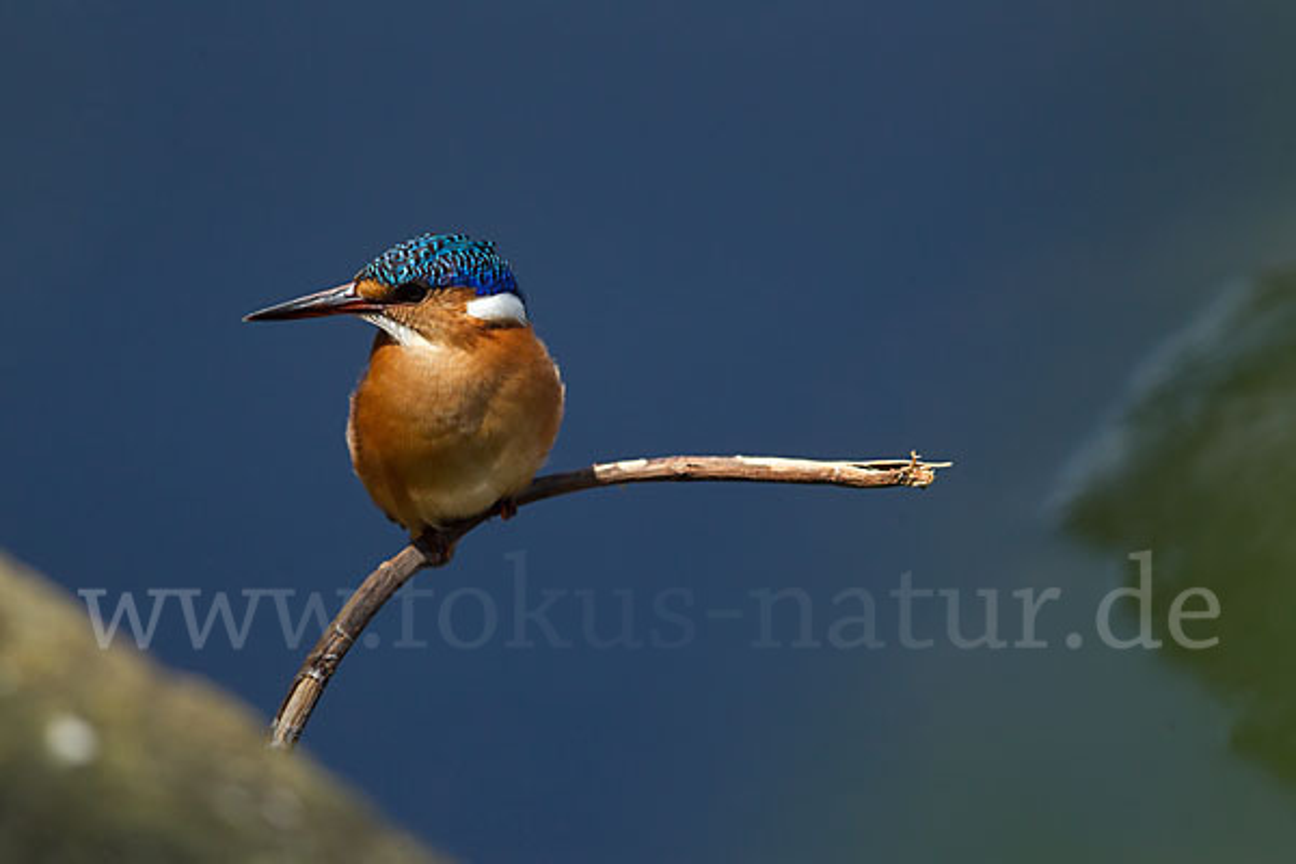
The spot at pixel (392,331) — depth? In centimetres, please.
Around 49.7 centimetres.
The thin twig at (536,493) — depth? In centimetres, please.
Around 51.7 centimetres.
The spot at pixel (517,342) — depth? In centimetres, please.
Around 50.8 centimetres.
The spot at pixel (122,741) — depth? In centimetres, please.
Around 30.8 centimetres.
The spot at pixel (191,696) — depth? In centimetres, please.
Around 31.5 centimetres.
